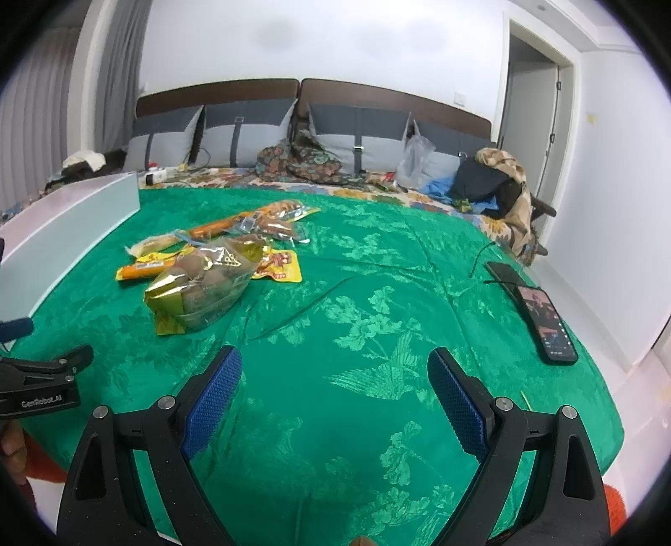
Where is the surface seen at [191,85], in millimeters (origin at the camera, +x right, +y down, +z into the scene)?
(-965, -1317, 1196)

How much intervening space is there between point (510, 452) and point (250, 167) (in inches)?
57.13

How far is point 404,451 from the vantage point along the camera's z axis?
0.511 ft

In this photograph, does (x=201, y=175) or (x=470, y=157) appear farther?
(x=470, y=157)

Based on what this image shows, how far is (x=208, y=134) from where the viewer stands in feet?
3.938

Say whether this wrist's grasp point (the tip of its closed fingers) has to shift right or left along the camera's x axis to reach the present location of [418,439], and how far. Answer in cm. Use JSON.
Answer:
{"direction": "right", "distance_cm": 6.5}

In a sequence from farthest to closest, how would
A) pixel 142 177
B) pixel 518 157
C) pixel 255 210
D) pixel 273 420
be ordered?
pixel 518 157, pixel 142 177, pixel 255 210, pixel 273 420

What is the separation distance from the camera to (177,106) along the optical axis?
121.9cm

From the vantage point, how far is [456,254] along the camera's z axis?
45.3cm

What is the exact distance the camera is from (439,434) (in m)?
0.167

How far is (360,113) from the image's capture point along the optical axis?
121.9 cm

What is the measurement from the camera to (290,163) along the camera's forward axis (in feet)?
3.873

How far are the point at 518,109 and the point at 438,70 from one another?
50.07 inches

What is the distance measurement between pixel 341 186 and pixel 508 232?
31.17 inches

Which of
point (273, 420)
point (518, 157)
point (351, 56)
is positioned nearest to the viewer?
point (273, 420)

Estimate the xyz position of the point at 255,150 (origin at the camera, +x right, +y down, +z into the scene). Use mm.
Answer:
(-416, -681, 1222)

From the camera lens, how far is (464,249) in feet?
1.587

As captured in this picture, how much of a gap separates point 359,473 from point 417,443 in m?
0.051

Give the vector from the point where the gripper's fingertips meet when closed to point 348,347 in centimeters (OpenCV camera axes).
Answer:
(1.4, 2.9, 11.2)

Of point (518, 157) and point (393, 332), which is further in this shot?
point (518, 157)

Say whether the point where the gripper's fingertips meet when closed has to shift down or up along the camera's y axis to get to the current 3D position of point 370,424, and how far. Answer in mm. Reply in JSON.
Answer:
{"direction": "down", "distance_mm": 75}

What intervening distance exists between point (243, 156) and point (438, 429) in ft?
4.689

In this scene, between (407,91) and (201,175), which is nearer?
(201,175)

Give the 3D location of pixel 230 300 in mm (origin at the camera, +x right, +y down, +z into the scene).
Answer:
(-101, 21, 242)

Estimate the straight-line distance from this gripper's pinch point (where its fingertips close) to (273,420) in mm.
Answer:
92

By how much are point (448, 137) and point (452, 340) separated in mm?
1413

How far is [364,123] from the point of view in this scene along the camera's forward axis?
1.225 metres
